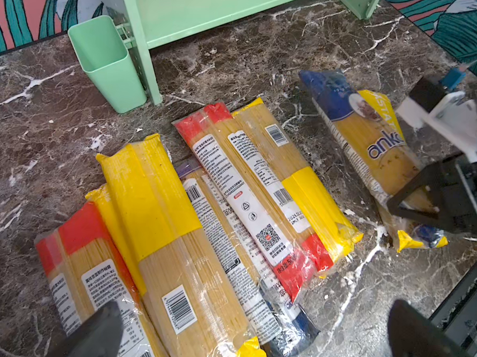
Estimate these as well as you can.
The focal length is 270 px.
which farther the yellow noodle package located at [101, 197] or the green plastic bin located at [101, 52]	The green plastic bin
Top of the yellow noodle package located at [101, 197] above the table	35 millimetres
